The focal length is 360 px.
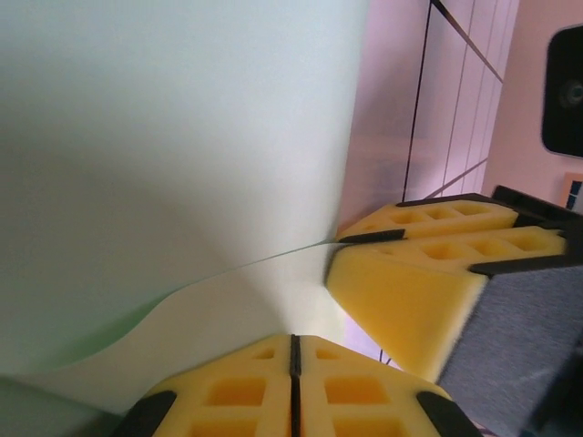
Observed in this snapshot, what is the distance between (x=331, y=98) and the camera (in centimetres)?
10.1

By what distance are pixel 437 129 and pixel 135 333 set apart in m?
0.207

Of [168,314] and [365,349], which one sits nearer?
[168,314]

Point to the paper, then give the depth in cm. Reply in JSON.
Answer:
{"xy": [182, 137], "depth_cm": 6.2}

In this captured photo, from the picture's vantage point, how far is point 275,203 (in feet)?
0.291

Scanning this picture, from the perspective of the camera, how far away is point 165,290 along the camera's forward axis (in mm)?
65

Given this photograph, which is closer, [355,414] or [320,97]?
[355,414]

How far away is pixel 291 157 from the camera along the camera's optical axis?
91 mm

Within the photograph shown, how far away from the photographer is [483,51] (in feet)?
0.974

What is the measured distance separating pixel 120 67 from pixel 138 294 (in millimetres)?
35

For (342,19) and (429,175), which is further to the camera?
(429,175)

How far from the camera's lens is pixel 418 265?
0.300 ft

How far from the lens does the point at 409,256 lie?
9.8cm

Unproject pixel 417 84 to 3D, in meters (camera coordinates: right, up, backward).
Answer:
(0.059, 0.063, -0.165)

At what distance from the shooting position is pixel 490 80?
0.370m

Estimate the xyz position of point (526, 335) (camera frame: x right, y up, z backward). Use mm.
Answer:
(59, -29, -90)
